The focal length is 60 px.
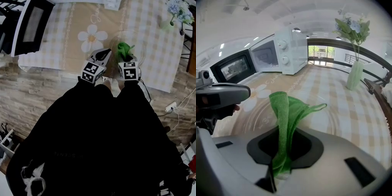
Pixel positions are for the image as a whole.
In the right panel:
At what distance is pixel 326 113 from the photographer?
0.486 feet

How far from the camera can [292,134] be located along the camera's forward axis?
0.082 metres

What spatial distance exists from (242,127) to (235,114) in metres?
0.080

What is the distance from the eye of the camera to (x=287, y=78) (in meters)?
0.315

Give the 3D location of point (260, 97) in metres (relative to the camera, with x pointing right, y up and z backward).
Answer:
(-0.134, 0.001, -0.212)

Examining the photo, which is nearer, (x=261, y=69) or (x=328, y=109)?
(x=328, y=109)

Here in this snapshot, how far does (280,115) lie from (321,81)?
10.53 inches

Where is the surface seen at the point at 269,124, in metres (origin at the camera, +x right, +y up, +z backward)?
(-0.061, -0.069, -0.131)

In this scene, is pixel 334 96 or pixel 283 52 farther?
pixel 283 52

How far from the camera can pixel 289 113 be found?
3.71 inches

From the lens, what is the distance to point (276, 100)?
96 millimetres

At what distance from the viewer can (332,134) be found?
0.108m

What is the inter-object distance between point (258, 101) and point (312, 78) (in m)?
0.281

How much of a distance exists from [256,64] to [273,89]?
423 mm

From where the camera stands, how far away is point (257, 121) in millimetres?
136

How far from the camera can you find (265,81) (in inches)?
12.64

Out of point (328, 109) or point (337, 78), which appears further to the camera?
point (337, 78)

